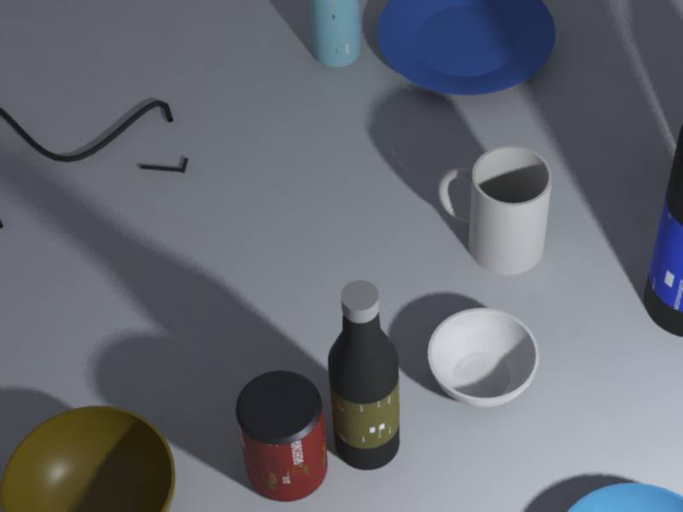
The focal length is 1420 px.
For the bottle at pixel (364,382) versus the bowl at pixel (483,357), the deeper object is the bowl.
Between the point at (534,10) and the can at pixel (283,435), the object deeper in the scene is the point at (534,10).
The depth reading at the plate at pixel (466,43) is 1.61 m.
